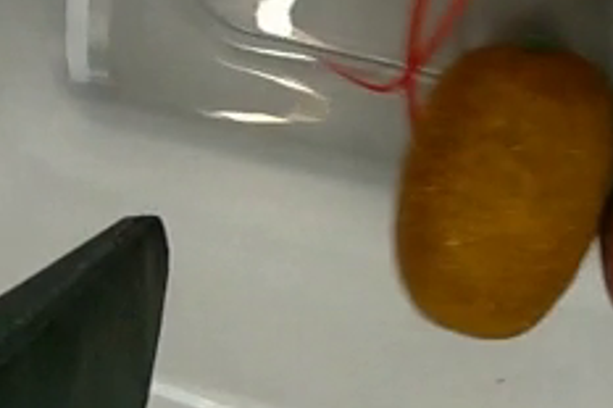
[request] Is the gripper opening of 0.06 metres too narrow to fit around the brown kiwi? Answer yes or no.
[reply] No
[request] left or right: which way must the brown kiwi shift to be centred horizontally in the frame?
[reply] Left
